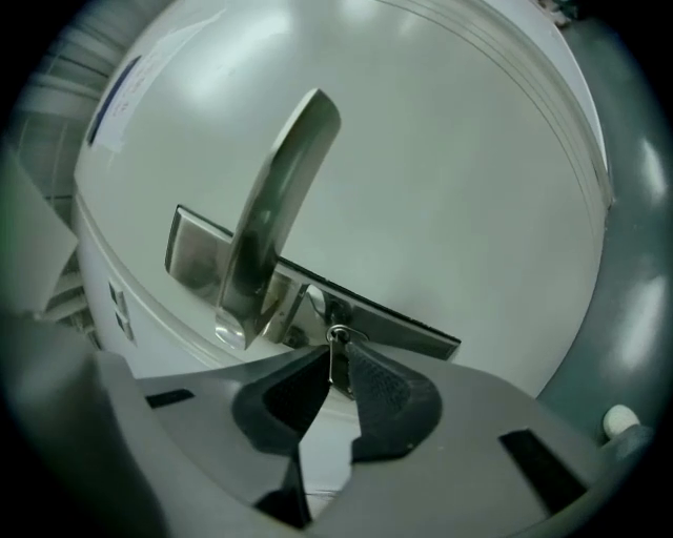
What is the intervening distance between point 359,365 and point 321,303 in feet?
0.21

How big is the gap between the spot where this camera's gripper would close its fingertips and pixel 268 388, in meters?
0.06

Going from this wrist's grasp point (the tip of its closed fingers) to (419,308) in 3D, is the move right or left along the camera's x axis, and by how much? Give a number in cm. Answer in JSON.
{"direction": "right", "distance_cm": 8.6}

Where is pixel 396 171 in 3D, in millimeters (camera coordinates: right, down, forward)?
(51, -81, 121)

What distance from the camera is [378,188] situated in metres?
0.12

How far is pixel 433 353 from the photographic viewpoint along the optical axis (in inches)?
5.87

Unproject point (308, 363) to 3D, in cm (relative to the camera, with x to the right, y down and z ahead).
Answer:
(-1.5, 5.1, 7.6)

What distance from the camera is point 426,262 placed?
135 millimetres

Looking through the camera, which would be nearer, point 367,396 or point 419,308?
point 367,396

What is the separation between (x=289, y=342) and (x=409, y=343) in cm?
12.0

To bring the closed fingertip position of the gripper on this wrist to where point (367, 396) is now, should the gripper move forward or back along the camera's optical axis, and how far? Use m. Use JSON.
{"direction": "back", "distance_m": 0.023}

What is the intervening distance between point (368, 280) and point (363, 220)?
5.2 centimetres

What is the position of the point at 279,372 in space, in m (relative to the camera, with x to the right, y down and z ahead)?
(-0.026, 0.048, 0.061)

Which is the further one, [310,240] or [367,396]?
[310,240]

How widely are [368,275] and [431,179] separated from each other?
105 mm

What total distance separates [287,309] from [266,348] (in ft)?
0.17

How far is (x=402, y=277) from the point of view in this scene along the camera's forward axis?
138mm

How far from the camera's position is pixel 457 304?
0.14 m

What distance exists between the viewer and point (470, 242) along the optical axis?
0.13 m

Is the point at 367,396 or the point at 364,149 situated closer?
the point at 367,396

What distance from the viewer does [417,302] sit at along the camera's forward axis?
0.466 feet

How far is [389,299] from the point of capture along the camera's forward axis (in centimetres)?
14.1

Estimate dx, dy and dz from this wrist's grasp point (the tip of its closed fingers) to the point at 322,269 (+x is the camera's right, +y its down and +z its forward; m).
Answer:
(-0.006, -0.050, 0.030)

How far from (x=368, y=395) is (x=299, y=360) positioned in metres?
0.05

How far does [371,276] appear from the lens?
138 millimetres
